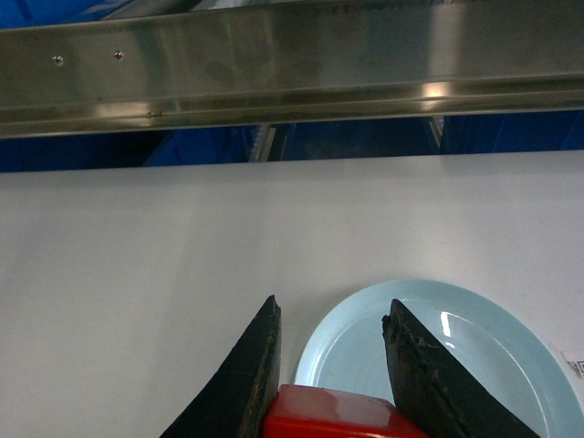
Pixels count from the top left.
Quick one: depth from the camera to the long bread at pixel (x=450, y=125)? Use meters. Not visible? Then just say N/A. N/A
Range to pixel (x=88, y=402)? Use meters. 0.282 m
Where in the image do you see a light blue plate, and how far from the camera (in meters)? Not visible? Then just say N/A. (x=474, y=355), 0.268 m
